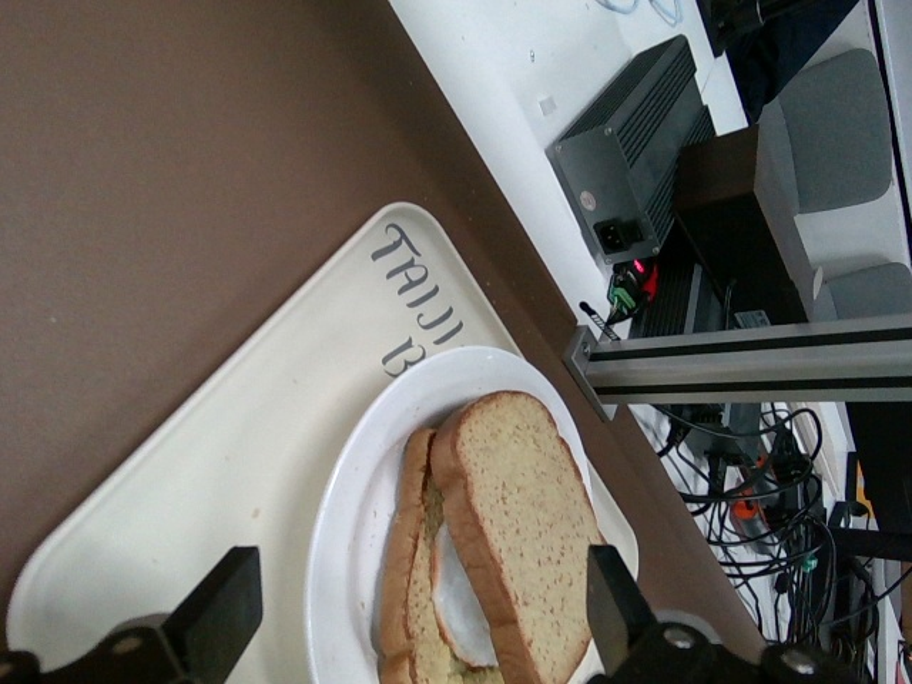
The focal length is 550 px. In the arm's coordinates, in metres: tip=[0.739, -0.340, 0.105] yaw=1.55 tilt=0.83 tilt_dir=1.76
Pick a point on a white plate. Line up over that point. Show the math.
White plate: pixel (359, 499)
Going straight down, the gripper lands at: (248, 505)
Offset right in the image ≈ 0.054 m
Offset up in the image ≈ -0.005 m
Image right, in the arm's axes = (cos(yaw), sin(yaw)) = (cos(1.55), sin(1.55)) = (0.021, 1.000)
Image up, in the arm's axes = (-sin(yaw), cos(yaw)) = (-1.000, 0.021)
Move = offset right × image right + offset up × image up = 0.054 × (0.021, 1.000) + (-0.005) × (-1.000, 0.021) = (0.006, 0.054) m
New position = tip + move = (0.739, -0.340) + (0.006, 0.054) = (0.745, -0.286) m
Length of the move = √(0.006² + 0.054²) = 0.054 m
Lined up before the move (within 0.02 m)? 0.054 ≥ 0.02, so no
